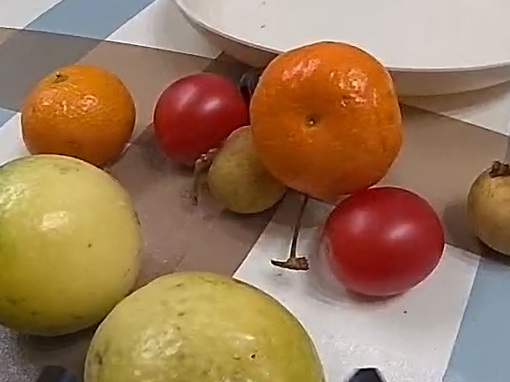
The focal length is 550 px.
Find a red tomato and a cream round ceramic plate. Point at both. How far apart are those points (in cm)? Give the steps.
Red tomato: at (380, 236), depth ≈ 14.0 cm
Cream round ceramic plate: at (455, 9), depth ≈ 25.8 cm
Offset in the image plane ≈ 15.2 cm
Depth offset = 25.8 - 14.0 = 11.8 cm
Total distance = sqrt(offset in the image plane^2 + depth offset^2) = sqrt(15.2^2 + 11.8^2) = 19.2 cm
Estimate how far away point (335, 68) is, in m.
0.136
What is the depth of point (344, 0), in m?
0.273
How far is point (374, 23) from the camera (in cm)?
25.4
